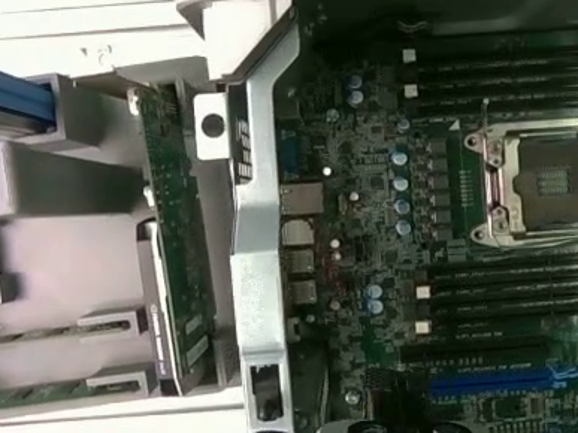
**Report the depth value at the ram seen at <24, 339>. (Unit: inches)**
14.7 in

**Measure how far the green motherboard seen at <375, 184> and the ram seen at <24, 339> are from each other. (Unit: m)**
0.231 m

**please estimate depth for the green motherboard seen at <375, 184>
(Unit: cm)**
35.0 cm

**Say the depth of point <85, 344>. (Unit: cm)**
38.1 cm

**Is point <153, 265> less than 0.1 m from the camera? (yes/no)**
no

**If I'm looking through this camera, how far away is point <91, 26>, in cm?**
38.9 cm

